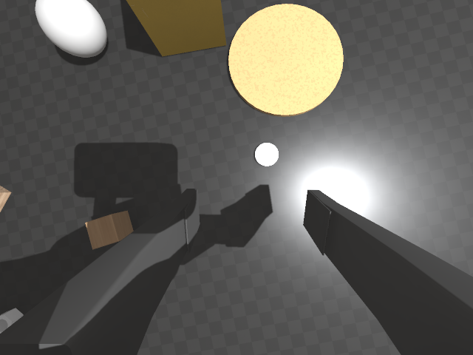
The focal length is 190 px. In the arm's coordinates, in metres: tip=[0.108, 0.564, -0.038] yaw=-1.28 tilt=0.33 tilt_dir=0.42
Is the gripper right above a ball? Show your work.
Ball: pixel (72, 26)
Spot straight below the gripper: (249, 200)
Error right in the image ≈ -0.129 m
Error up in the image ≈ 0.127 m
Image right, in the arm's axes = (cos(yaw), sin(yaw)) = (cos(-1.28), sin(-1.28)) = (0.287, -0.958)
Image up, in the arm's axes = (-sin(yaw), cos(yaw)) = (0.958, 0.287)
Move = error right × image right + error up × image up = -0.129 × (0.287, -0.958) + 0.127 × (0.958, 0.287) = (0.085, 0.160) m
Target = tip + move = (0.108, 0.564) + (0.085, 0.160) = (0.193, 0.724) m
Distance to move = √(0.085² + 0.160²) = 0.181 m
Lined up (within 0.02 m)? 0.181 ≥ 0.02, so no
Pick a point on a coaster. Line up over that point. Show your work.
Coaster: pixel (285, 60)
Spot straight below the gripper: (249, 200)
Error right in the image ≈ 0.030 m
Error up in the image ≈ 0.119 m
Image right, in the arm's axes = (cos(yaw), sin(yaw)) = (cos(-1.28), sin(-1.28)) = (0.287, -0.958)
Image up, in the arm's axes = (-sin(yaw), cos(yaw)) = (0.958, 0.287)
Move = error right × image right + error up × image up = 0.030 × (0.287, -0.958) + 0.119 × (0.958, 0.287) = (0.123, 0.005) m
Target = tip + move = (0.108, 0.564) + (0.123, 0.005) = (0.231, 0.569) m
Distance to move = √(0.123² + 0.005²) = 0.123 m
Lined up to begin with (within 0.02 m)? 0.123 ≥ 0.02, so no
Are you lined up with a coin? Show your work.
Coin: pixel (266, 154)
Spot straight below the gripper: (249, 200)
Error right in the image ≈ 0.014 m
Error up in the image ≈ 0.039 m
Image right, in the arm's axes = (cos(yaw), sin(yaw)) = (cos(-1.28), sin(-1.28)) = (0.287, -0.958)
Image up, in the arm's axes = (-sin(yaw), cos(yaw)) = (0.958, 0.287)
Move = error right × image right + error up × image up = 0.014 × (0.287, -0.958) + 0.039 × (0.958, 0.287) = (0.041, -0.002) m
Target = tip + move = (0.108, 0.564) + (0.041, -0.002) = (0.149, 0.562) m
Distance to move = √(0.041² + (-0.002)²) = 0.041 m
Lined up (within 0.02 m)? 0.041 ≥ 0.02, so no
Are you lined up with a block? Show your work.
Block: pixel (109, 229)
Spot straight below the gripper: (249, 200)
Error right in the image ≈ -0.108 m
Error up in the image ≈ -0.021 m
Image right, in the arm's axes = (cos(yaw), sin(yaw)) = (cos(-1.28), sin(-1.28)) = (0.287, -0.958)
Image up, in the arm's axes = (-sin(yaw), cos(yaw)) = (0.958, 0.287)
Move = error right × image right + error up × image up = -0.108 × (0.287, -0.958) + (-0.021) × (0.958, 0.287) = (-0.051, 0.097) m
Target = tip + move = (0.108, 0.564) + (-0.051, 0.097) = (0.057, 0.661) m
Distance to move = √((-0.051)² + 0.097²) = 0.110 m
Lined up (within 0.02 m)? 0.110 ≥ 0.02, so no
